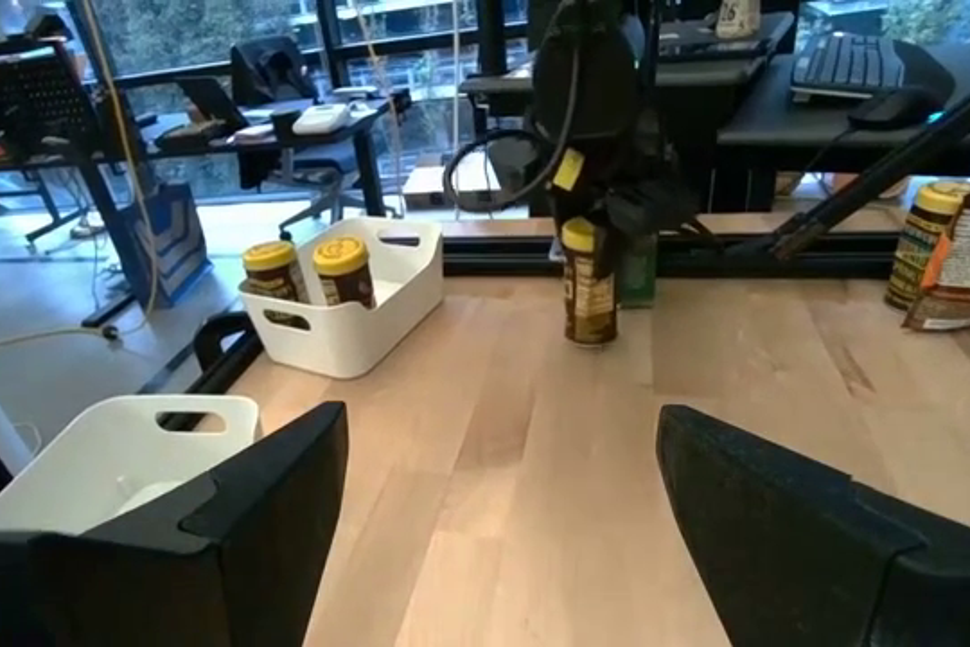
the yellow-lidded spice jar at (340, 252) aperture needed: 4.3 cm
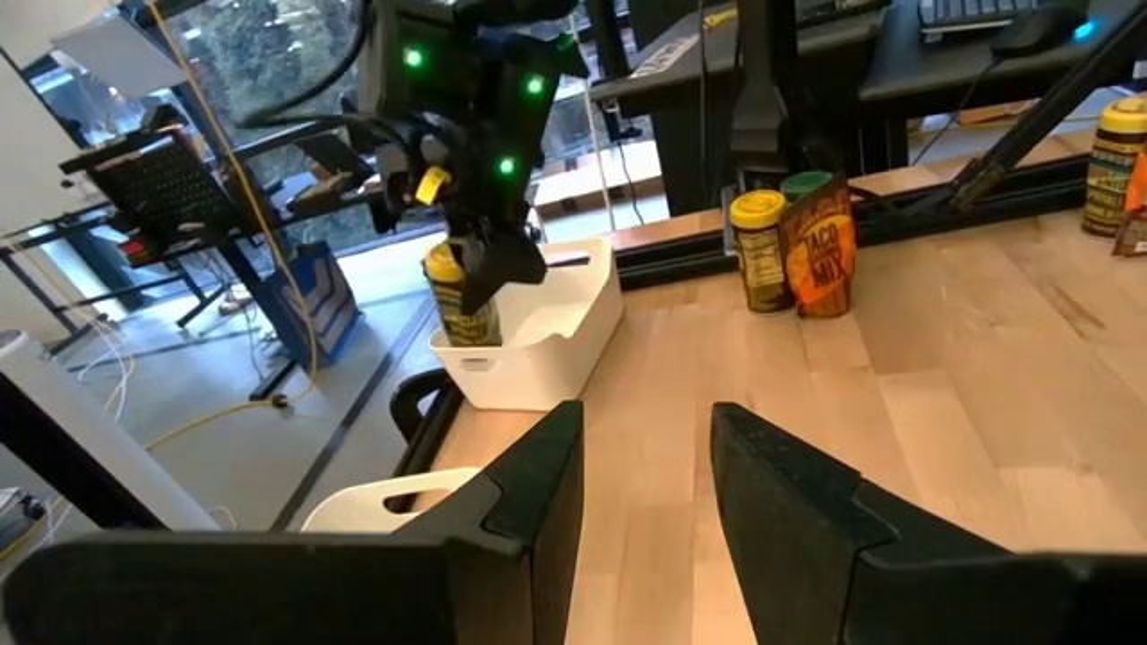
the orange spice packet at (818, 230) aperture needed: 6.4 cm
